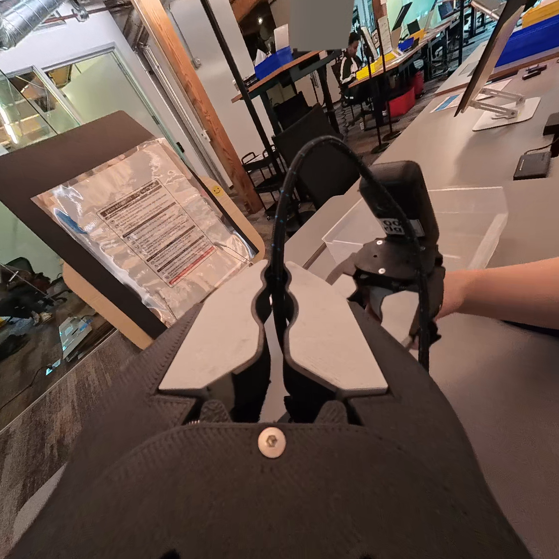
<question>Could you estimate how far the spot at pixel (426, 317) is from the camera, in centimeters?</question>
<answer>Roughly 18.0 centimeters</answer>
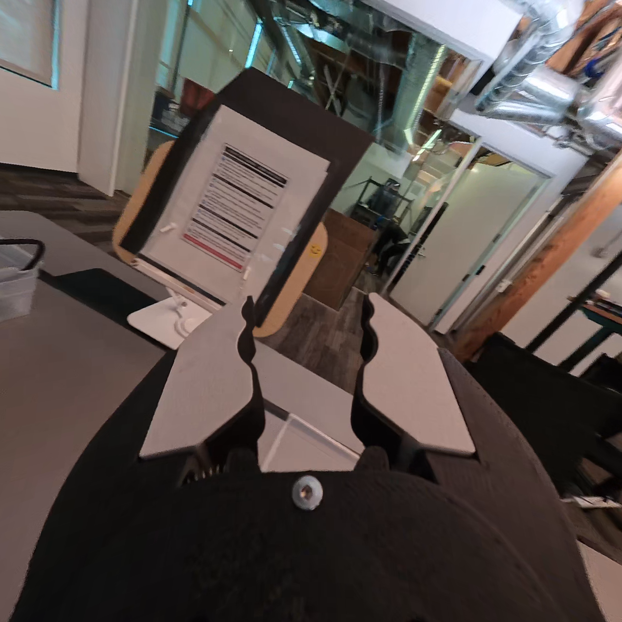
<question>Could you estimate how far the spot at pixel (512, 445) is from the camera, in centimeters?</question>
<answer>Roughly 6.2 centimeters</answer>
